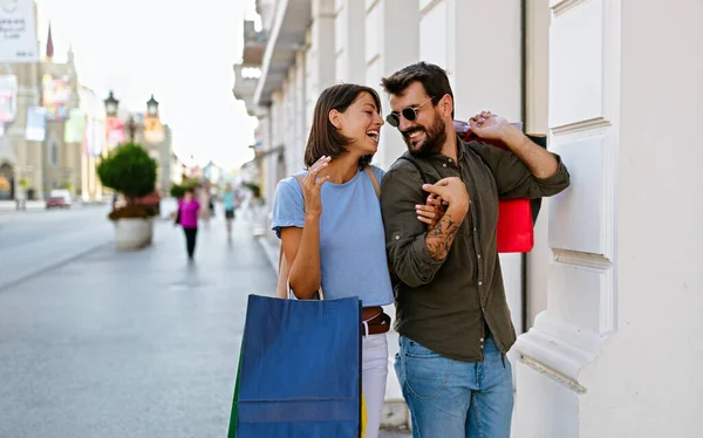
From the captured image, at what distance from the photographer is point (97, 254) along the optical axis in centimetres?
2097

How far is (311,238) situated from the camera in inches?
104

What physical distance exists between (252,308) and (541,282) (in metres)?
3.19

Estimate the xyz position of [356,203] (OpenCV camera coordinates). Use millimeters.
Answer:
(18, -55, 2809)

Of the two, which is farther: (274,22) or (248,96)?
(248,96)

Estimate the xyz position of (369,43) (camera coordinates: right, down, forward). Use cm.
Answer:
(17, -165, 769)

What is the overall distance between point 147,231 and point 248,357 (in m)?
21.9

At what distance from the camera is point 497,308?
2.84 meters

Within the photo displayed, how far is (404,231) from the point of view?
8.91 feet

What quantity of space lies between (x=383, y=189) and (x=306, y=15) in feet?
41.0

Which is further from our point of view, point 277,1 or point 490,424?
point 277,1

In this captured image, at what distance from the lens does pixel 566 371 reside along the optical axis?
11.0ft

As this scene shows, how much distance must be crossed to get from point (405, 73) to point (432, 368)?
101 centimetres

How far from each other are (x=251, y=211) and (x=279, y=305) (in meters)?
56.5

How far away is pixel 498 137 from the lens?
2.95 meters

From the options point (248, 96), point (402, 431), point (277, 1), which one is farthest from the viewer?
point (248, 96)

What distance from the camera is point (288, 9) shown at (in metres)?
14.4

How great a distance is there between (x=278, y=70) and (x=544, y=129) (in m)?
18.1

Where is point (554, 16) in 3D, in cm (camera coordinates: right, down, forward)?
(91, -91, 367)

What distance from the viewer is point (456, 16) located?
5031mm

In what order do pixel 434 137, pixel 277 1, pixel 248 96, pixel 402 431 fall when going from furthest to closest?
pixel 248 96, pixel 277 1, pixel 402 431, pixel 434 137

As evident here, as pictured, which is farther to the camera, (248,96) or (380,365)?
(248,96)

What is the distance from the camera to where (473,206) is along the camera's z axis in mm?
2785
